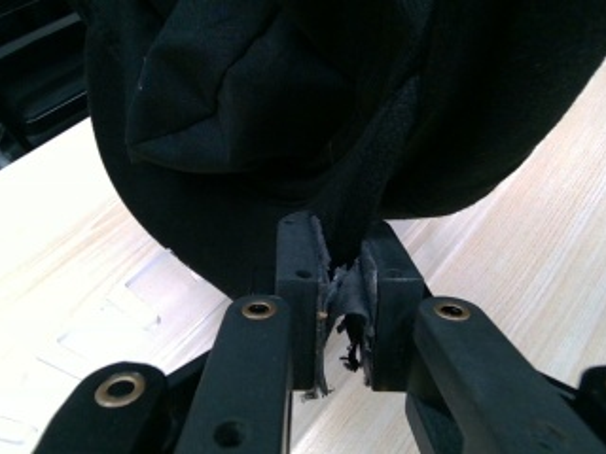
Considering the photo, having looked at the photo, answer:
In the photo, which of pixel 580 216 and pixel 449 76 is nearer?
pixel 449 76

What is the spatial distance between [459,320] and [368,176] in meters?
0.034

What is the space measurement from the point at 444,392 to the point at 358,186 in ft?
0.145

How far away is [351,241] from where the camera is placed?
9.6 cm

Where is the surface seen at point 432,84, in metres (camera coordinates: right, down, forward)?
(0.030, -0.033, 0.095)

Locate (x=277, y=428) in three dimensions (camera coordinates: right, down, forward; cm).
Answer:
(-0.3, 2.4, 4.9)

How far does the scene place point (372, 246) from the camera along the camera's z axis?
0.306 ft

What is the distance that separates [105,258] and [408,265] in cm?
28.7

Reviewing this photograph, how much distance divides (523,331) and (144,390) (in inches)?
9.01

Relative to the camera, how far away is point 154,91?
15.8 cm

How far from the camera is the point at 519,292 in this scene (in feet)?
0.807

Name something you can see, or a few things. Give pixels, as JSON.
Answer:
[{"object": "black fabric", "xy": [273, 93]}]

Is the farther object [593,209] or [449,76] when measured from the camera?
[593,209]

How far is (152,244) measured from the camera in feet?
1.031

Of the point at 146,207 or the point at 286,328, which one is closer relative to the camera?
the point at 286,328

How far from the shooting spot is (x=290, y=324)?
7.0cm

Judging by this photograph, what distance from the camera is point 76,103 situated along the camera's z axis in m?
1.089

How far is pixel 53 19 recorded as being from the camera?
1.145 m
